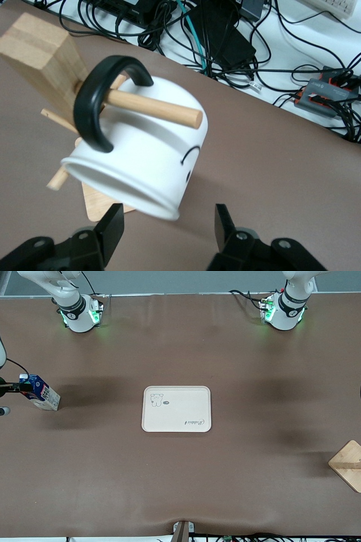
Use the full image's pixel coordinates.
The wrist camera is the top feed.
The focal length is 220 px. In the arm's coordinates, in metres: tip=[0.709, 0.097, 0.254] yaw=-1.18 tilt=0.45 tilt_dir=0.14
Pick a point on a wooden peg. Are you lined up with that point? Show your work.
Wooden peg: pixel (156, 109)
Spot straight below the gripper: (167, 220)
Offset right in the image ≈ -0.011 m
Offset up in the image ≈ 0.055 m
Image right, in the arm's axes = (cos(yaw), sin(yaw)) = (cos(-1.18), sin(-1.18)) = (0.381, -0.925)
Image up, in the arm's axes = (-sin(yaw), cos(yaw)) = (0.925, 0.381)
Move = offset right · image right + offset up · image up = -0.011 · (0.381, -0.925) + 0.055 · (0.925, 0.381) = (0.047, 0.031) m
New position = tip + move = (0.709, 0.097) + (0.047, 0.031) = (0.756, 0.128) m
Distance to move = √(0.047² + 0.031²) = 0.056 m
Lined up (within 0.02 m)? 0.056 ≥ 0.02, so no
